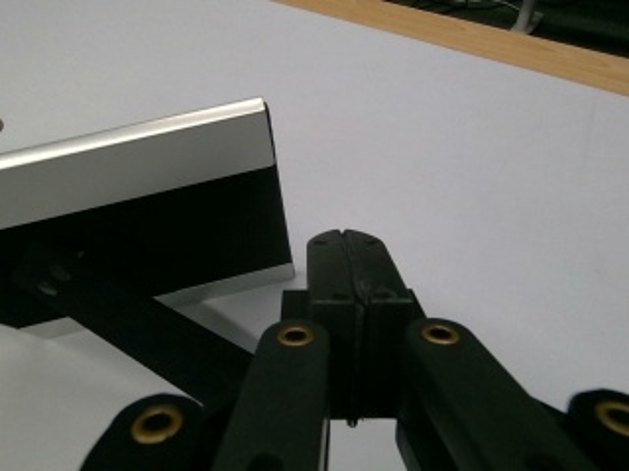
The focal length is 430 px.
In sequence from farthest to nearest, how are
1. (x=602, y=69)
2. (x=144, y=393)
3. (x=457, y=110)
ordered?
(x=602, y=69)
(x=457, y=110)
(x=144, y=393)

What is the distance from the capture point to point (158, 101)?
38.9 centimetres

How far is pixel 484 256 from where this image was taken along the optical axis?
277 millimetres

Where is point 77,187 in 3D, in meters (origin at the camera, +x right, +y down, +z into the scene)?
(-0.088, -0.018, 0.157)

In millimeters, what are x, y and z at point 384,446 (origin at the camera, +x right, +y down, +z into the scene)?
(35, 106, 213)

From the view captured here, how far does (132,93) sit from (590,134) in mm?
398

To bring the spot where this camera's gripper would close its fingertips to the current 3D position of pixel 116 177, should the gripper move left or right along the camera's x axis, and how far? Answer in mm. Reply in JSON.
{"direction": "left", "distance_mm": 81}

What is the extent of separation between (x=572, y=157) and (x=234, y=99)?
282 millimetres

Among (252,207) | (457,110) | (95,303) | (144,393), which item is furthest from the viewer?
(457,110)

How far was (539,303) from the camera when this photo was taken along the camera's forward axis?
0.257 meters

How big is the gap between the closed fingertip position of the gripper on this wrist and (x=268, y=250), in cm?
12.2

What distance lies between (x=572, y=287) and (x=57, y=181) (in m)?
0.278

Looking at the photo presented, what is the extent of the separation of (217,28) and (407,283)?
36.1cm

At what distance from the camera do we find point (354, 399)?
0.276 ft

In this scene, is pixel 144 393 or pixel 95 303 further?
pixel 144 393

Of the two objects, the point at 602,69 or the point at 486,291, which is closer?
the point at 486,291

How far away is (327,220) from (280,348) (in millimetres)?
232

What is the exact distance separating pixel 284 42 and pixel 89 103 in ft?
0.653

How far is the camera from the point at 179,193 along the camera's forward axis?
17.4cm

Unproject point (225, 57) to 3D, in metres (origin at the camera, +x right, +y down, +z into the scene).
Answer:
(-0.090, -0.179, 0.426)

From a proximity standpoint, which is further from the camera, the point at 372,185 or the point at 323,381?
the point at 372,185

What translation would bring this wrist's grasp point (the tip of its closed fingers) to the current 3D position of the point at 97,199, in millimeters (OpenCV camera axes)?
(-91, -21, 51)

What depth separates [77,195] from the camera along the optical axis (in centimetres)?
16.0

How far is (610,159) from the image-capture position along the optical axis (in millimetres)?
323

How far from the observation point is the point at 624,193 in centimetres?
30.4

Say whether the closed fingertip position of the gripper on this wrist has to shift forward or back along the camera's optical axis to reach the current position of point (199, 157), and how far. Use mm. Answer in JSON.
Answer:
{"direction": "forward", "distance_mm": 49}

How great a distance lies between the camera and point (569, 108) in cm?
35.8
